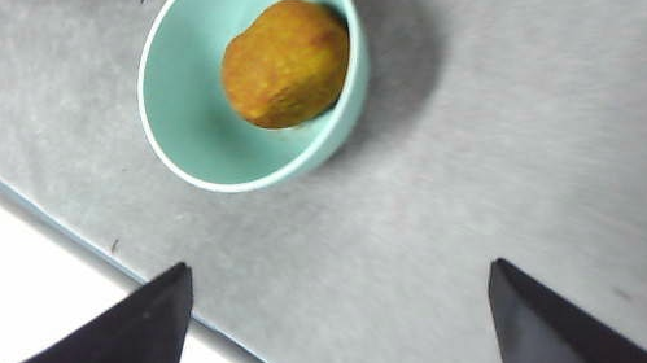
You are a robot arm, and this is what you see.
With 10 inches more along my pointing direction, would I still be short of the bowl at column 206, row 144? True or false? false
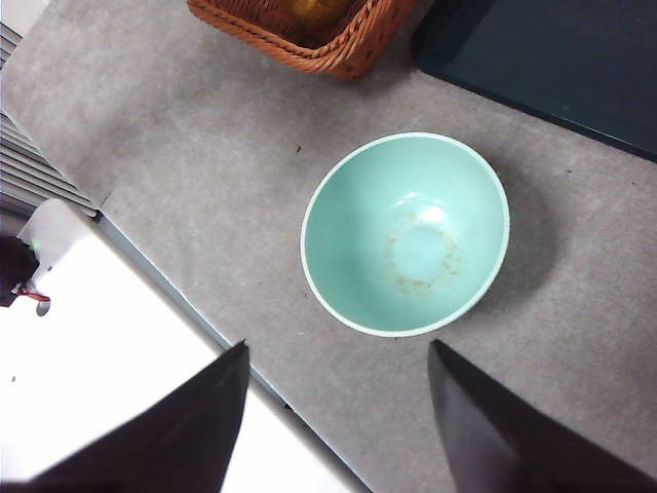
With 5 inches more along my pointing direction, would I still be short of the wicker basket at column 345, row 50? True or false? true
